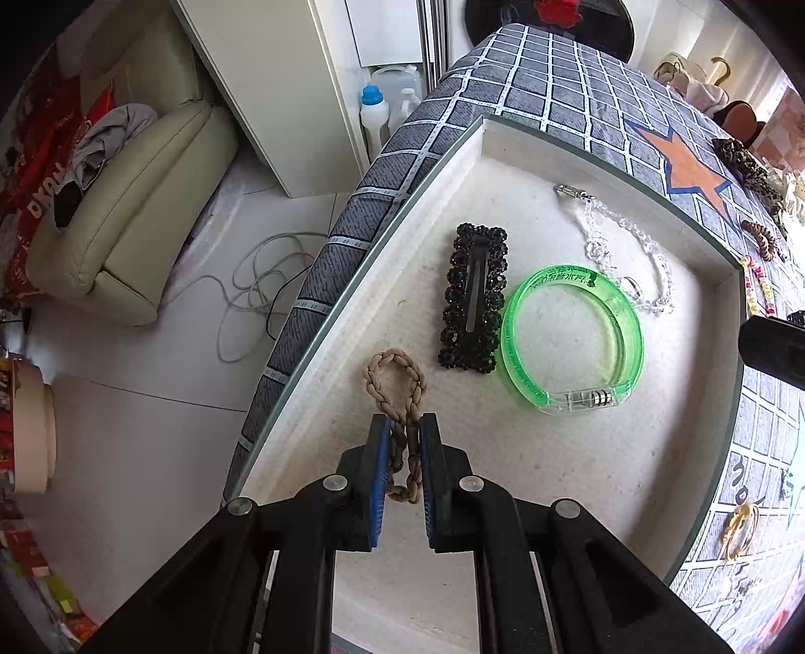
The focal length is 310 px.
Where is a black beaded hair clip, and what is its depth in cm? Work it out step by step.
Location: (473, 296)
Opposite edges: (445, 294), (504, 301)
Size in the image = sqrt((504 - 445)^2 + (301 - 294)^2) = 59 px
Real size ≈ 2.9 cm
Depth = focal length * real size / size in the image = 310 * 2.9 / 59 = 15.2 cm
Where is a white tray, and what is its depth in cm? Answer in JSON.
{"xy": [644, 464], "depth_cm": 12.1}
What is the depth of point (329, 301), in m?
0.164
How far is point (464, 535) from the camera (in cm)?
6.6
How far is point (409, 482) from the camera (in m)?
0.125
